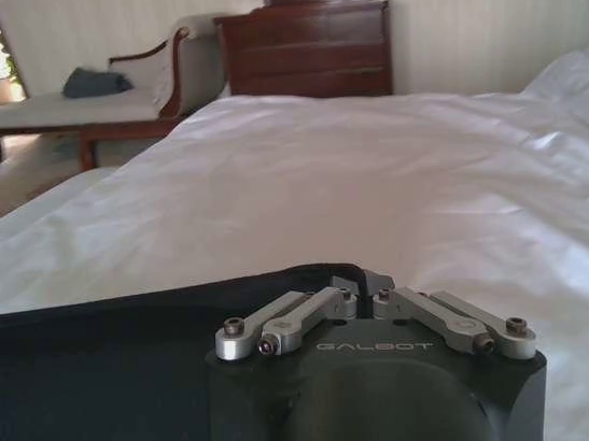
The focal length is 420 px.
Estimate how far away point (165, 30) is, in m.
3.352
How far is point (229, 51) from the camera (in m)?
2.865
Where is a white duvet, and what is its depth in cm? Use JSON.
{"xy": [536, 204], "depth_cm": 60.9}
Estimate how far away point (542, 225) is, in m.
0.551
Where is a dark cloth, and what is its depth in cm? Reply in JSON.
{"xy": [84, 83], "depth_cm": 326.8}
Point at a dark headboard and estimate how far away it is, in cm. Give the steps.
Pixel: (314, 48)
Endpoints: (223, 54), (389, 46)
Size in pixels = √((389 - 223)² + (54 - 46)²) = 166 px
Actual size ≈ 112.4 cm
Depth = focal length × actual size / size in pixels = 420 × 112.4 / 166 = 284.4 cm
